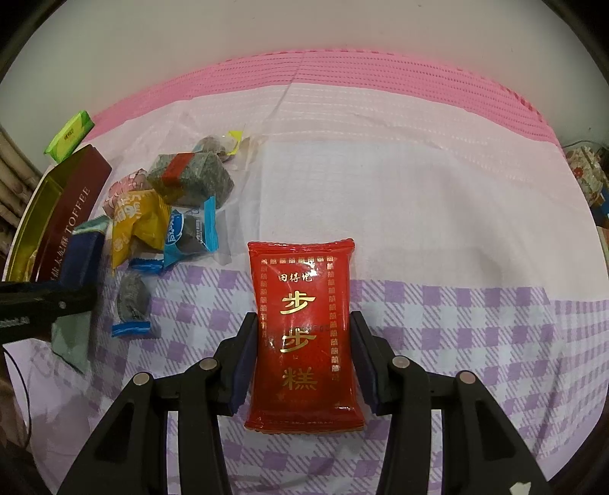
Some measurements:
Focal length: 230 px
Question: Check which of the spot at [164, 364] and the spot at [259, 142] is farther from the camera. Format: JSON
Answer: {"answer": "spot at [259, 142]"}

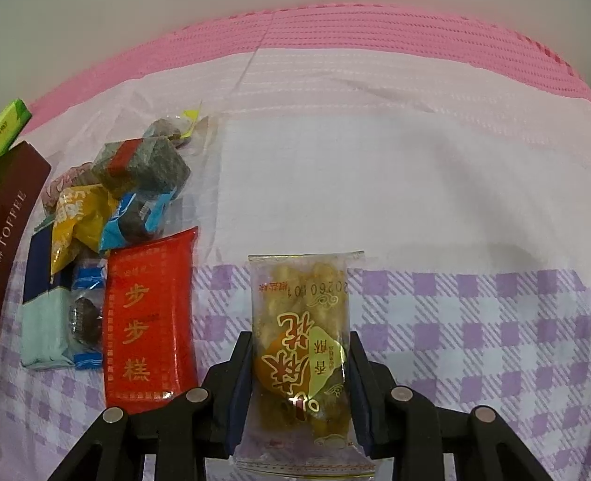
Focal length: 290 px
Question: Check which of the spot at [345, 355] and the spot at [126, 96] is farther from the camera. Format: JSON
Answer: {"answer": "spot at [126, 96]"}

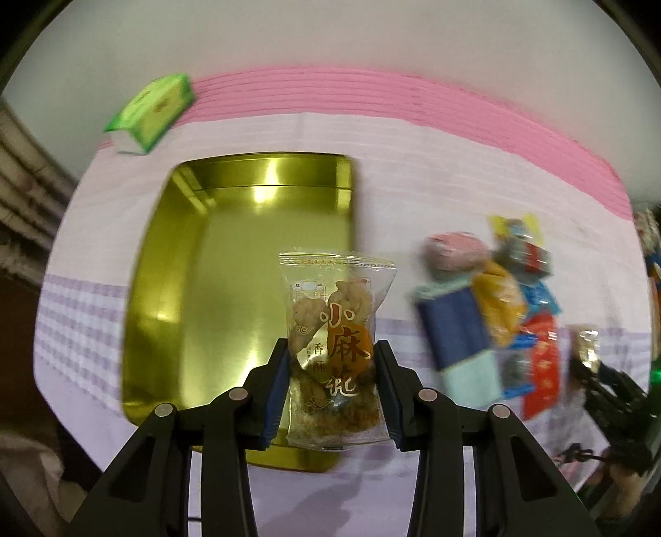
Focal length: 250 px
Question: Check which of the spot at [270, 103] and the spot at [322, 209] is farther from the camera. Format: JSON
Answer: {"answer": "spot at [270, 103]"}

